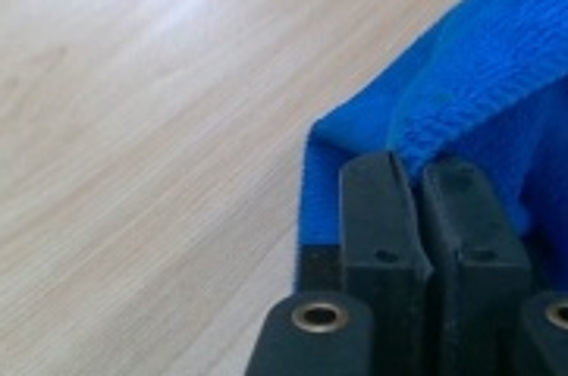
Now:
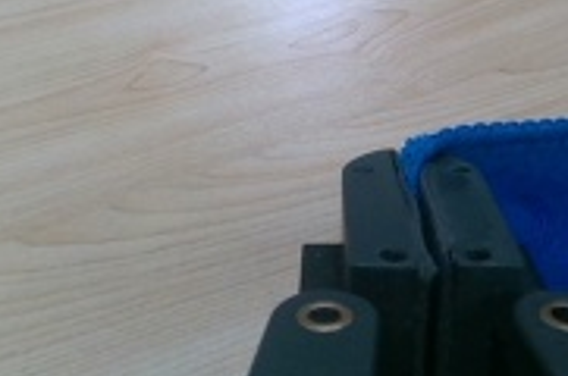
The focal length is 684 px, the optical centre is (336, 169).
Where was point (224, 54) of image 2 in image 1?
out of view
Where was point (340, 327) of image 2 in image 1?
on the gripper
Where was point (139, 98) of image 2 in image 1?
out of view
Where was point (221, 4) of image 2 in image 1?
out of view
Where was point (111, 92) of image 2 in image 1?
out of view
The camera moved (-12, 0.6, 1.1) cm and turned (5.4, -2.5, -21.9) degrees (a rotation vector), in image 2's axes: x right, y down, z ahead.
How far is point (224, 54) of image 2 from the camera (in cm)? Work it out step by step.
Same point in image 1: out of view, so can't triangulate
Depth by eye ≈ 27.9 cm
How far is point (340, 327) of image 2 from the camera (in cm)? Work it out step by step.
Same point in image 1: it moves with the camera, so can't triangulate
Depth by eye ≈ 7.2 cm
